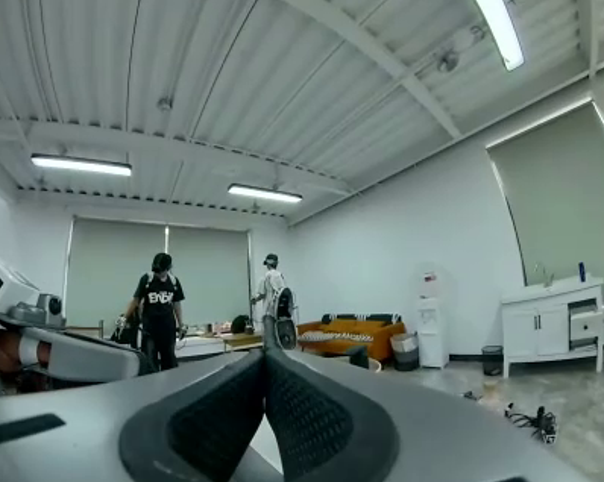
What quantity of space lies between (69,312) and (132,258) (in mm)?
1495

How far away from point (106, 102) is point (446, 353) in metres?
4.708

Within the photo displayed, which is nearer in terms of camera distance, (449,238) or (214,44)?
(214,44)

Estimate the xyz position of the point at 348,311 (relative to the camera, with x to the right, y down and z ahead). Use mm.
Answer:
(845, 1257, 4038)

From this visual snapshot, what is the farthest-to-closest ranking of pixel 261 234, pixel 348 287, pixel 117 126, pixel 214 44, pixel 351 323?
1. pixel 261 234
2. pixel 348 287
3. pixel 351 323
4. pixel 117 126
5. pixel 214 44

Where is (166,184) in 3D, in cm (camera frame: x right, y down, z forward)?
(-211.5, -90.9, 314.0)

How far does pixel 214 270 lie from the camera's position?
4340 mm

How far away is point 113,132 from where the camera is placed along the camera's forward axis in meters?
1.813

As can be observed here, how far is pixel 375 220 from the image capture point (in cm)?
376.2

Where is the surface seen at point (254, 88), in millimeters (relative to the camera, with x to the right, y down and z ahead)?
(-396, -1393, 1817)

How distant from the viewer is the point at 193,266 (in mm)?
4094

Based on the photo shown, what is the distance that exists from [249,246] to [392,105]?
3663 mm

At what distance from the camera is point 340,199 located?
4.187 meters

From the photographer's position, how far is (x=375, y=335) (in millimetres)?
2862

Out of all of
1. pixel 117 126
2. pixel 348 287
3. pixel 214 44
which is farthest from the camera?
pixel 348 287

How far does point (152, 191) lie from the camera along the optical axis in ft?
10.778

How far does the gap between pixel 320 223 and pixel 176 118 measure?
3328 mm

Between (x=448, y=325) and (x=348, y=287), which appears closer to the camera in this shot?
(x=448, y=325)

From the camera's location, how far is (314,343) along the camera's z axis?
3641 mm

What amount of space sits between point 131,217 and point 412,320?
16.218 feet

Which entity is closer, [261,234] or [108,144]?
[108,144]

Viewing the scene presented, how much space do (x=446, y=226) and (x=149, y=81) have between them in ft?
12.206

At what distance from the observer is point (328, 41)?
1.466 meters
